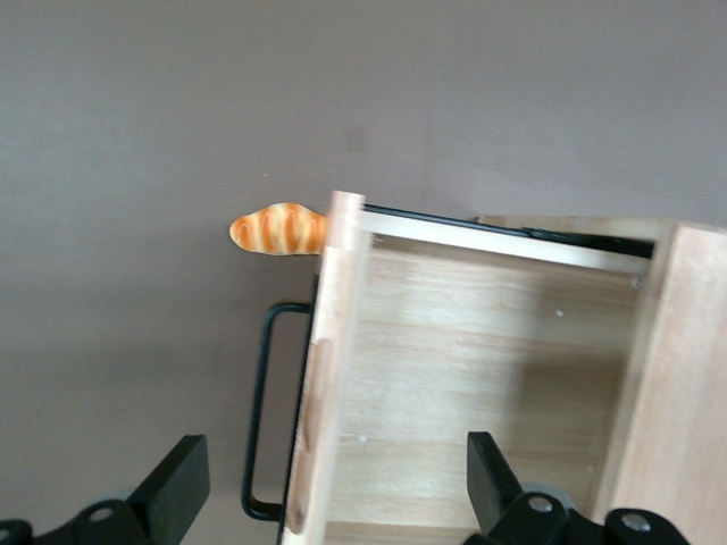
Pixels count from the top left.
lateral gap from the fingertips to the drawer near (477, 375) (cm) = right by 11
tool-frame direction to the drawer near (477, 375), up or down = down
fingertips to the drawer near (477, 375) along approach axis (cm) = 22
